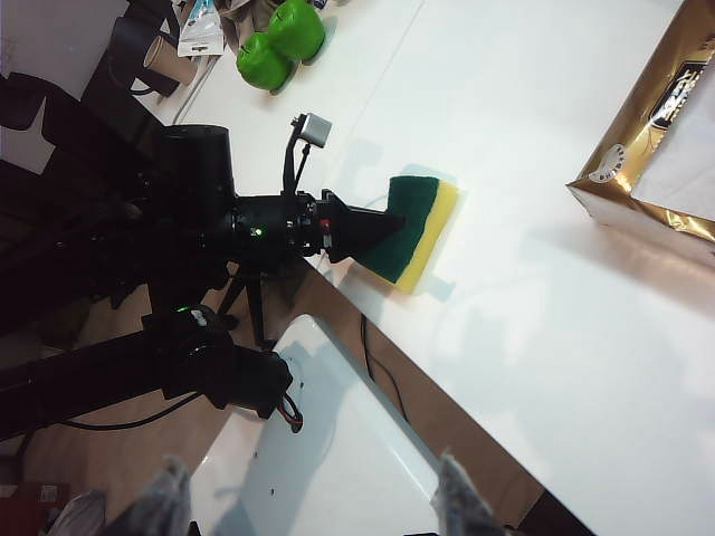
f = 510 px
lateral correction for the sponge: right
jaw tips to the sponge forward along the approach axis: 35.8 cm
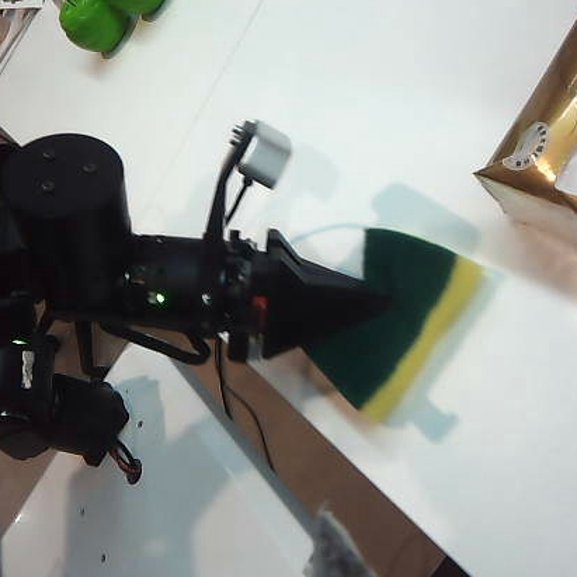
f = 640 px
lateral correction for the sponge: right
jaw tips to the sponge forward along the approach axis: 24.9 cm
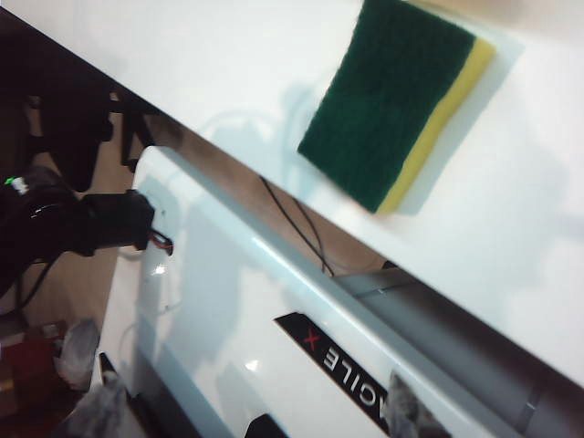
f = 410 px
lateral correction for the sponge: right
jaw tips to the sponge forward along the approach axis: 16.2 cm
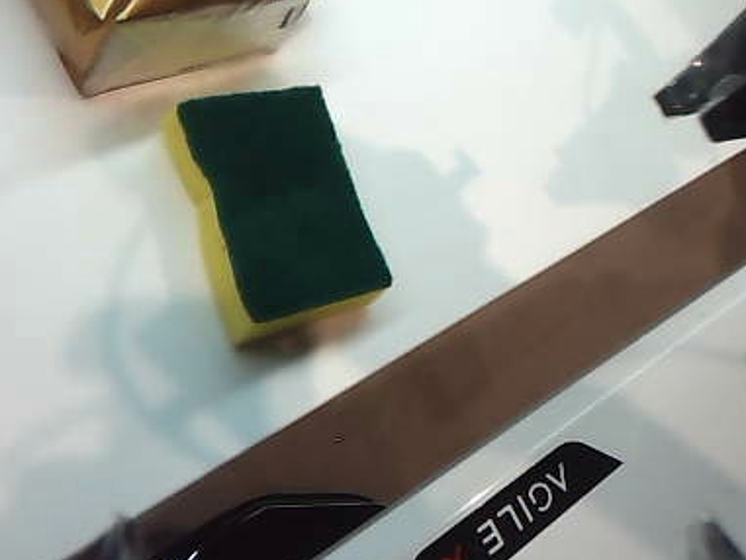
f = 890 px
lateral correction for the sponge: left
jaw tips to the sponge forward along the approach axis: 27.3 cm
